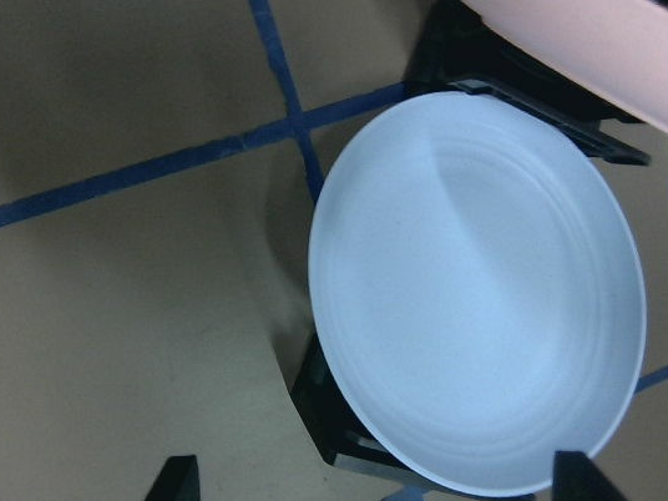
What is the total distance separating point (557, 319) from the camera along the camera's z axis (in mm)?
330

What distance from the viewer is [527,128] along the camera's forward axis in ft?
1.00

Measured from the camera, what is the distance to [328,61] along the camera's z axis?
0.31m

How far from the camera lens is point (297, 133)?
0.31 metres

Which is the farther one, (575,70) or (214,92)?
(214,92)

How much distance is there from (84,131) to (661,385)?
1.328 ft

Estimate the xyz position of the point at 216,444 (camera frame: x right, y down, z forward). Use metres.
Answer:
(-0.066, 0.108, 0.320)

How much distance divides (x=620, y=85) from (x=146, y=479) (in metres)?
0.29

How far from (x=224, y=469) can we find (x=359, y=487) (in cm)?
8.4

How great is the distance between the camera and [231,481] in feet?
1.07

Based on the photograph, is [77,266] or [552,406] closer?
[77,266]

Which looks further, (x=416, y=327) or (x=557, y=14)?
(x=416, y=327)

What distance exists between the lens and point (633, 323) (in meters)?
0.32

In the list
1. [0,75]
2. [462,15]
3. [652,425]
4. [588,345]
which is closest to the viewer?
[0,75]

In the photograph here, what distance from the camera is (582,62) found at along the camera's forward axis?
0.20 m

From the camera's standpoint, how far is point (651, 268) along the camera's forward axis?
0.39 m

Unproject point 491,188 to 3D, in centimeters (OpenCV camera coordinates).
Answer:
(8.7, -3.4, 32.2)

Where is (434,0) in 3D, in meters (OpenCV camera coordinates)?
(0.055, -0.137, 0.320)

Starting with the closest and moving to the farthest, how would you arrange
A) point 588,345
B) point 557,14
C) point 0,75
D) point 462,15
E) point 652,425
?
point 557,14 → point 0,75 → point 462,15 → point 588,345 → point 652,425

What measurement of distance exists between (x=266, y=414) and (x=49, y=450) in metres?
0.11

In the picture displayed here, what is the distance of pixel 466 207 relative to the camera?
0.32 meters

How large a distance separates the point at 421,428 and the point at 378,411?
0.03 m

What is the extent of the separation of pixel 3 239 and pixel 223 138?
0.385 feet
